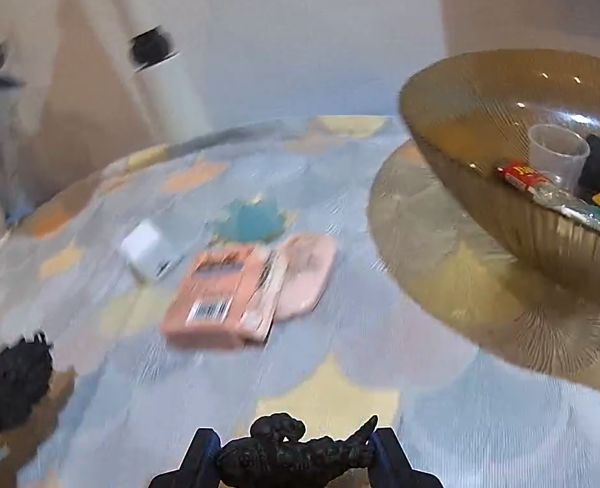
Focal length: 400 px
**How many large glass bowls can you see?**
There is one large glass bowl.

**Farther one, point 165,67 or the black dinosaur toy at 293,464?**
point 165,67

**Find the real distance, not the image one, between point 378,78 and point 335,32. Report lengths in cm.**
6.1 cm

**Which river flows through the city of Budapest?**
The Danube.

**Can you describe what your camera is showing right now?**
A table with a colorful patterned cloth holds a pink package, a small white cube and an amber glass bowl with a few items in it, while a dark figurine sits by my gripper's jaws.

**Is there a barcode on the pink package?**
Yes, the pink package has a barcode on it.

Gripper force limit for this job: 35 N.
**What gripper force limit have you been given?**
35 N.

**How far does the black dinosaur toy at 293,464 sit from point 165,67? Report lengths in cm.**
31.0 cm

